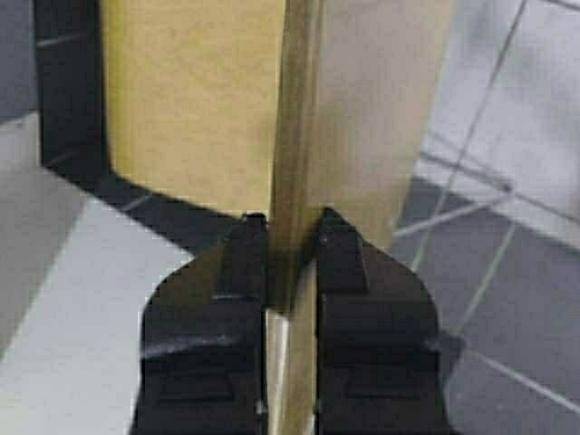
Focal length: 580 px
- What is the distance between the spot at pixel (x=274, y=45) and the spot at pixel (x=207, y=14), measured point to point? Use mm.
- 68mm
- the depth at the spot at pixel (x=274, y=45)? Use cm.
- 52.5cm
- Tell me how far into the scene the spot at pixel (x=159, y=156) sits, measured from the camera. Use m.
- 0.620m
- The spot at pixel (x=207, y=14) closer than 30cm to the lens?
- No
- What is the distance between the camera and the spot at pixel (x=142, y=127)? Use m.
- 0.612m
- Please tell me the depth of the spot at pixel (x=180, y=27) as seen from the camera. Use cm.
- 54.2cm
